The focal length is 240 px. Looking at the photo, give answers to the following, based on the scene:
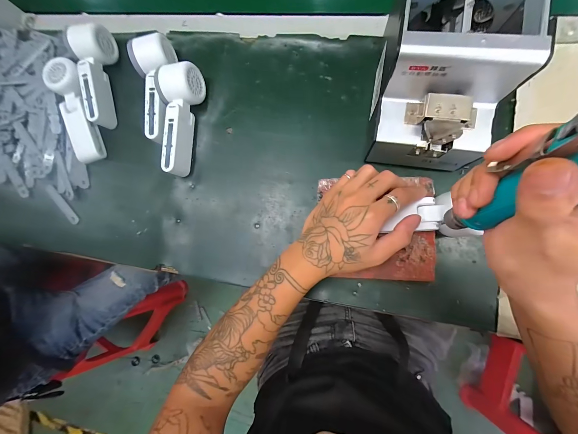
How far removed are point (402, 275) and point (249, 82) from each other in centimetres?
37.0

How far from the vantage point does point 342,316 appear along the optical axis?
0.50m

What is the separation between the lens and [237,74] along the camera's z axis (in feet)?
1.33

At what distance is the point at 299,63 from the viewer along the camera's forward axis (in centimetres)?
39.2

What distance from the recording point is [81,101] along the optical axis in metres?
0.41

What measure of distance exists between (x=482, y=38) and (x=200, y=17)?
0.44m

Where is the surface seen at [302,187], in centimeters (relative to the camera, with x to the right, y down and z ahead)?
(2.1, -4.5, 37.3)

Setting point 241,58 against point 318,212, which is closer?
point 318,212

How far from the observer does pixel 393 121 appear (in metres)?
0.29

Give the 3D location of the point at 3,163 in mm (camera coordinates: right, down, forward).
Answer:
(-554, -103, 474)

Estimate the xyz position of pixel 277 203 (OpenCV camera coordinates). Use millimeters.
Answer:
(-17, -21, 373)

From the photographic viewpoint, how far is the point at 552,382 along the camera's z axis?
0.23m

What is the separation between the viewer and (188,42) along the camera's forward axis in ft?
1.37

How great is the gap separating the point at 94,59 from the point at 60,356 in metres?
0.66

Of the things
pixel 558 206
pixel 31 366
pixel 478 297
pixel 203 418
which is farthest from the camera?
pixel 31 366

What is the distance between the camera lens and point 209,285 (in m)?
1.15

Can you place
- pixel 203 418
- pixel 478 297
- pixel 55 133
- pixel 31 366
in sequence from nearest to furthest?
pixel 203 418 → pixel 478 297 → pixel 55 133 → pixel 31 366

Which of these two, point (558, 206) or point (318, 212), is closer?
point (558, 206)

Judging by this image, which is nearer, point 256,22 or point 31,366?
point 256,22

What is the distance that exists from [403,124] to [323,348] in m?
0.40

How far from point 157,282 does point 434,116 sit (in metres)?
0.68

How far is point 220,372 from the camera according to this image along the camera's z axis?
0.29m

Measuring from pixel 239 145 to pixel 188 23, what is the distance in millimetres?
248
